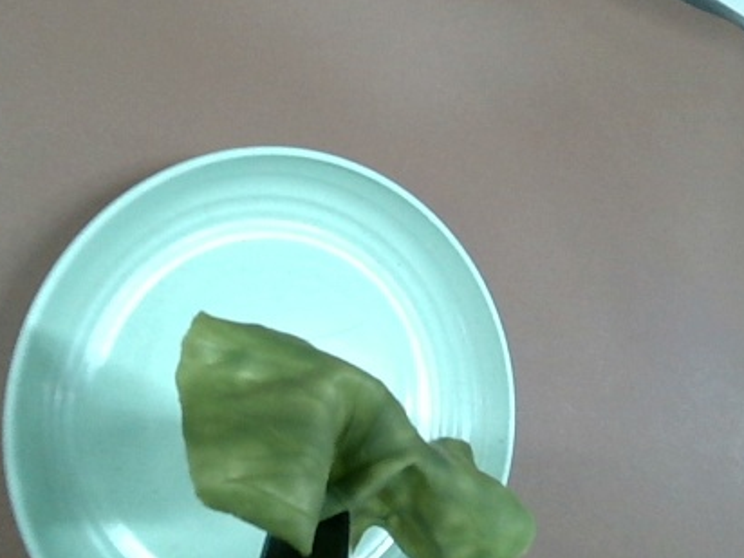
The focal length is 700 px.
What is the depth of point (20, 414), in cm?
21.2
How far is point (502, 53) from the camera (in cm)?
34.9
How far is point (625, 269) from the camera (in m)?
0.376
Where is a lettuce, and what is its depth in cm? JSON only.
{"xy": [313, 454], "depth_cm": 14.4}
